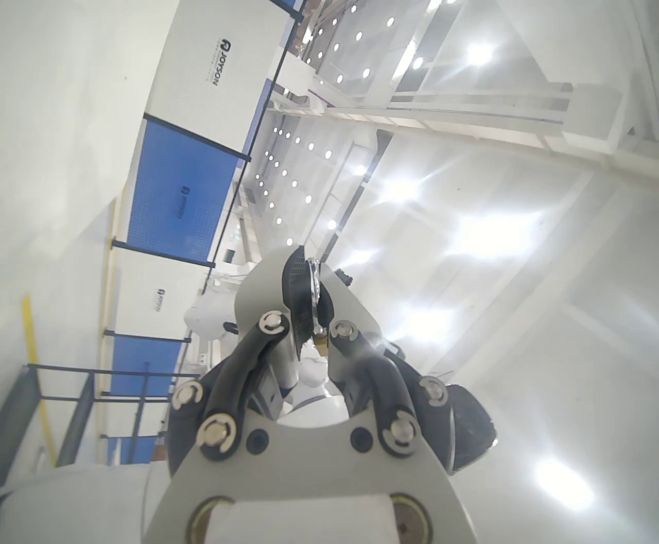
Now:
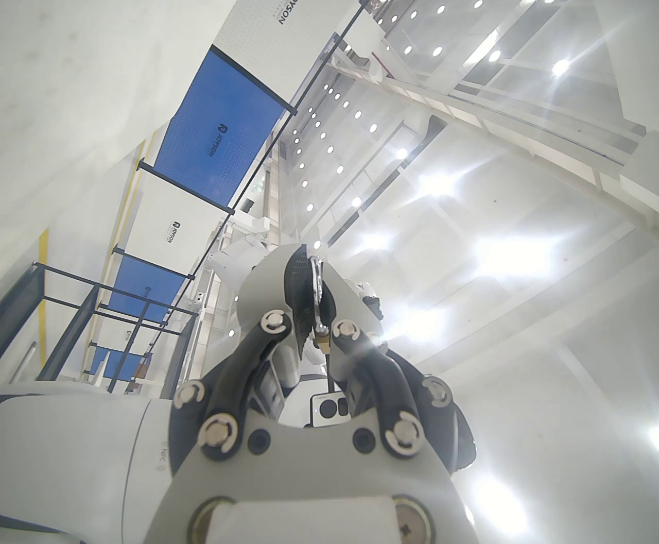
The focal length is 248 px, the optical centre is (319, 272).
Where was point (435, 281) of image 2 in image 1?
[427, 277]
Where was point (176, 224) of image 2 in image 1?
[161, 292]
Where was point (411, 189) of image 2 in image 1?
[379, 199]
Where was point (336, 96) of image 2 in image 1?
[287, 135]
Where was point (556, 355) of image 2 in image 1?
[564, 316]
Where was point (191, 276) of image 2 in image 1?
[188, 339]
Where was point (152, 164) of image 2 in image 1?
[125, 240]
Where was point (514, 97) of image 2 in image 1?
[446, 93]
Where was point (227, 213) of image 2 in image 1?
[209, 267]
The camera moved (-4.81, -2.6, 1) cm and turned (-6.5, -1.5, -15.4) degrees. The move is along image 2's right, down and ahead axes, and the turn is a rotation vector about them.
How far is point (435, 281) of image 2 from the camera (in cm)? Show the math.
Match in image 1: (427, 277)
Lens distortion: small
With the camera's turn undone = (427, 277) rotated by (6.5, 1.5, 15.4) degrees = (433, 279)
Shift in x = 433 - 435 = -2 px, too small to triangulate
Depth by eye ≈ 519.5 cm
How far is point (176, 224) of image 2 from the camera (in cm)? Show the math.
Match in image 1: (161, 292)
Lens distortion: small
With the camera's turn undone = (161, 292) rotated by (6.5, 1.5, 15.4) degrees = (173, 223)
Shift in x = 173 - 176 = -3 px, too small to triangulate
Depth by eye ≈ 342.5 cm
